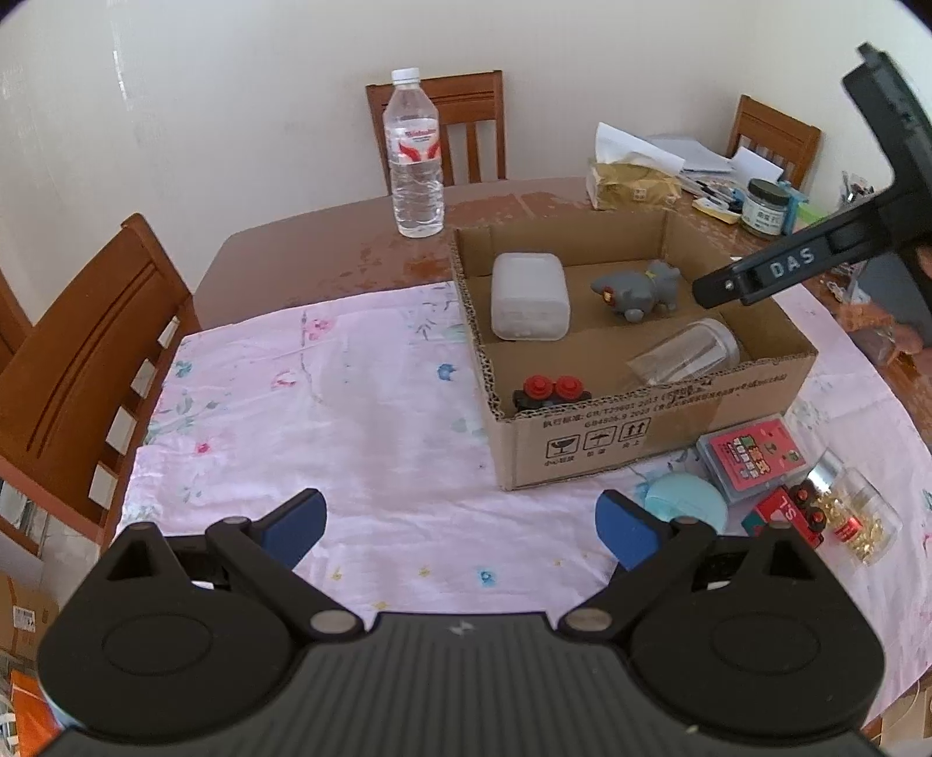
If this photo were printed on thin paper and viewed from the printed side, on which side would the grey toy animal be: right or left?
right
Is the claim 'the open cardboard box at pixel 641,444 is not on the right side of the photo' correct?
no
